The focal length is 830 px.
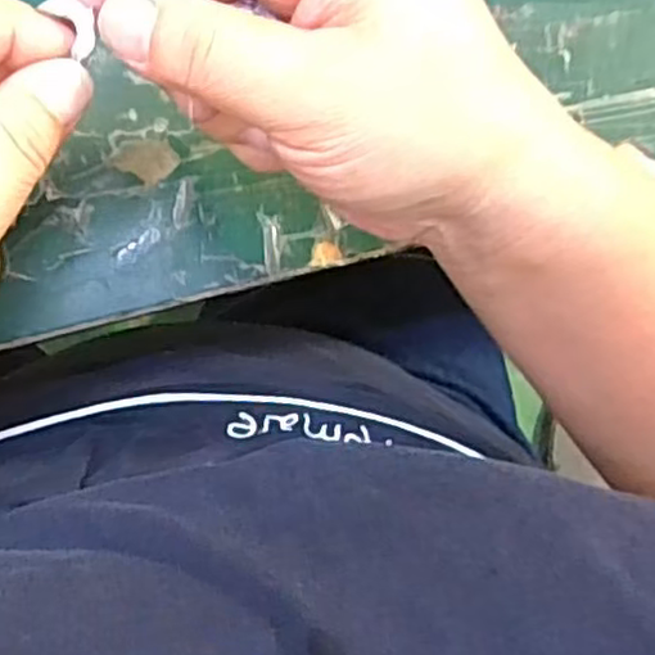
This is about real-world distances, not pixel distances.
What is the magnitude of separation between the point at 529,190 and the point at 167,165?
0.389 feet

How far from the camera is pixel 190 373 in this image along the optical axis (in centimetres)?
32.9

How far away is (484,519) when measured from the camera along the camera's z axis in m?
0.20

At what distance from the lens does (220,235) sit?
279mm

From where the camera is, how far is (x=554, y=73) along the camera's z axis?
0.31 metres

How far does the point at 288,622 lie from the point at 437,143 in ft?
0.36

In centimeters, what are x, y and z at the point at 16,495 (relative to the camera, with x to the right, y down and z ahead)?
(-9.7, 5.2, 24.4)

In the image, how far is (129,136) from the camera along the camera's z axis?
27.1cm

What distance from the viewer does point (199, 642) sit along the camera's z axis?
16.3 cm

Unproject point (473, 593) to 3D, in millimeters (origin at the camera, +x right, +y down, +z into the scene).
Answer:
(27, 54, 174)

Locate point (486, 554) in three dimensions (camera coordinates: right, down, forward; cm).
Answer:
(3.1, 4.8, 18.3)

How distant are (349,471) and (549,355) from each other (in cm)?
7.4

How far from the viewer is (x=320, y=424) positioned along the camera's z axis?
28.3 cm

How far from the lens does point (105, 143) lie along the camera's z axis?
269 millimetres

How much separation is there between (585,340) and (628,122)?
0.360ft

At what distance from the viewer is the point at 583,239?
22.2 cm
